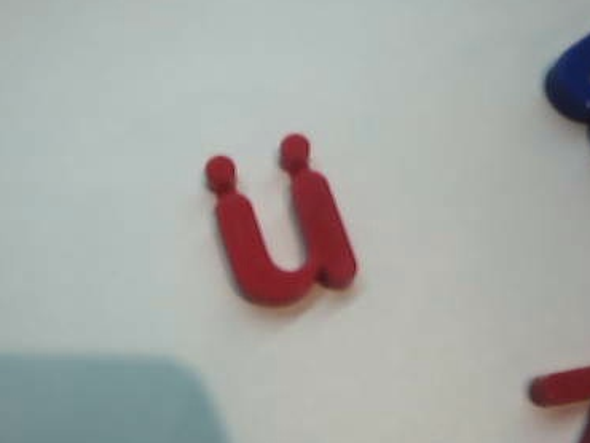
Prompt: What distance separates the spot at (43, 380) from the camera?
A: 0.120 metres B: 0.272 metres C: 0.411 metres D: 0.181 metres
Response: A

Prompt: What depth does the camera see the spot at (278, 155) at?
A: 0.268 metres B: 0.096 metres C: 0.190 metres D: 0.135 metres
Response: D

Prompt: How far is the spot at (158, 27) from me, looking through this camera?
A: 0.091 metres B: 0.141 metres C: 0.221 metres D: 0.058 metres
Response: B

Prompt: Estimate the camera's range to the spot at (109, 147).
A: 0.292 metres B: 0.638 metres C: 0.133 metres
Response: C

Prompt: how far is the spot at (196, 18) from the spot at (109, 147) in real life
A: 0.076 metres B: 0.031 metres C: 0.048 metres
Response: B

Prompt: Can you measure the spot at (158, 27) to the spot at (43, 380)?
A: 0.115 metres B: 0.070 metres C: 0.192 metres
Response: B

